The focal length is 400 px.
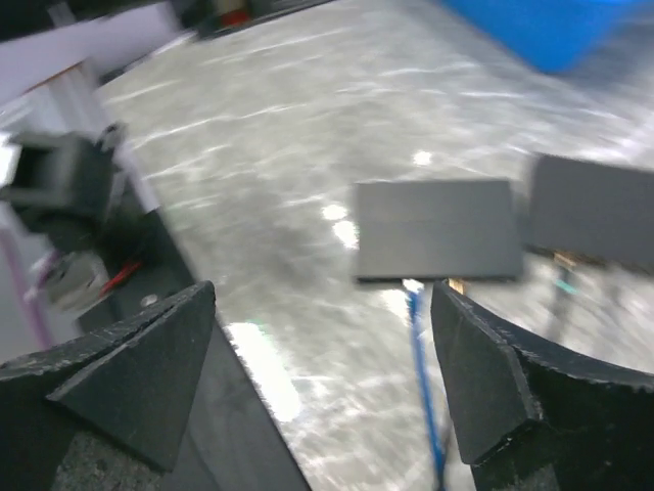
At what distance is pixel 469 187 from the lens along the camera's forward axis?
0.40 meters

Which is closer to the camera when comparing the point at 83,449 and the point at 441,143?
the point at 83,449

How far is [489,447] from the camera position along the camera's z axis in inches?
3.59

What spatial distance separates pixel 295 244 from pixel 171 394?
0.31 metres

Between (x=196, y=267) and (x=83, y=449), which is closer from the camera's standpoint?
(x=83, y=449)

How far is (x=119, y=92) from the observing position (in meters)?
0.53

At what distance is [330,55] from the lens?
513 millimetres

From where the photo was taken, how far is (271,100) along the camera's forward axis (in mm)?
497

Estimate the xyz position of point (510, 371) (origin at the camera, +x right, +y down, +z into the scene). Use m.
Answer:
(0.035, 0.026, 0.080)

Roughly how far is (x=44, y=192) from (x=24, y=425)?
306 millimetres

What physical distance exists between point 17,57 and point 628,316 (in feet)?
2.47

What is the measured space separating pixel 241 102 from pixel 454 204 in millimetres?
292

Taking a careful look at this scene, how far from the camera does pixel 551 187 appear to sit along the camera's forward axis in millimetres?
385

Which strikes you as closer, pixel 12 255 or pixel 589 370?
pixel 589 370

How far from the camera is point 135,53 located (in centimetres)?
58.0

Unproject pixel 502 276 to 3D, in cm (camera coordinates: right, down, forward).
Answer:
(15.2, 3.0, 36.3)

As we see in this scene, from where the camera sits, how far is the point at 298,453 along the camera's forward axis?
0.35m

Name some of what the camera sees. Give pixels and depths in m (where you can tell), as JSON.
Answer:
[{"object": "blue plug", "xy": [411, 288], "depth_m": 0.389}, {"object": "blue cable", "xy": [421, 358]}]
